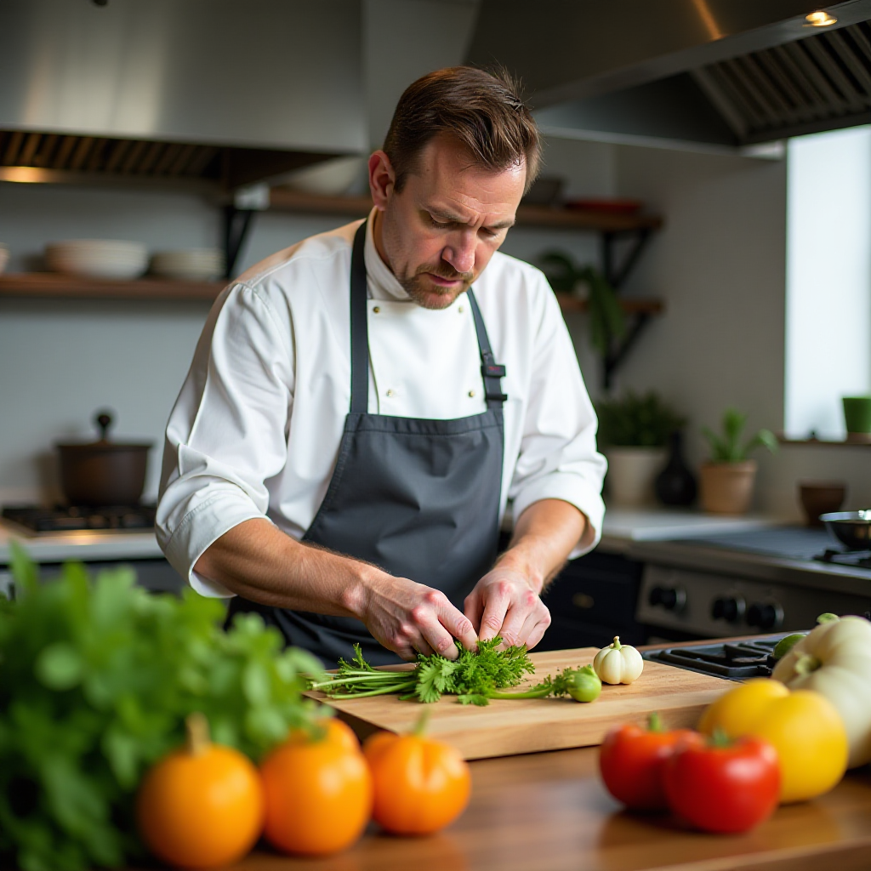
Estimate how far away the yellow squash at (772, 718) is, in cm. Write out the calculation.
Edges: (730, 690), (836, 784)
Actual span ≈ 13.2 cm
Span in pixels = √((836 − 730)² + (784 − 690)²) = 142 px
Focal length ≈ 1140 px
Distance from the camera = focal length × actual span ÷ span in pixels = 1140 × 13.2 ÷ 142 = 106.0 cm
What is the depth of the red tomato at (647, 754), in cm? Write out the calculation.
Edges: (658, 715), (618, 799)
Actual span ≈ 8.4 cm
Span in pixels = √((658 − 618)² + (799 − 715)²) = 93 px
Distance from the camera = focal length × actual span ÷ span in pixels = 1140 × 8.4 ÷ 93 = 103.0 cm
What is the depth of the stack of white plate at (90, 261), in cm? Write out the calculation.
Edges: (44, 259), (148, 259)
Actual span ≈ 29.3 cm
Span in pixels = 148 − 44 = 104 px
Distance from the camera = focal length × actual span ÷ span in pixels = 1140 × 29.3 ÷ 104 = 321.2 cm
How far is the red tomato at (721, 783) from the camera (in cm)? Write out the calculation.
Edges: (663, 783), (780, 783)
Actual span ≈ 9.7 cm
Span in pixels = 780 − 663 = 117 px
Distance from the camera = focal length × actual span ÷ span in pixels = 1140 × 9.7 ÷ 117 = 94.5 cm
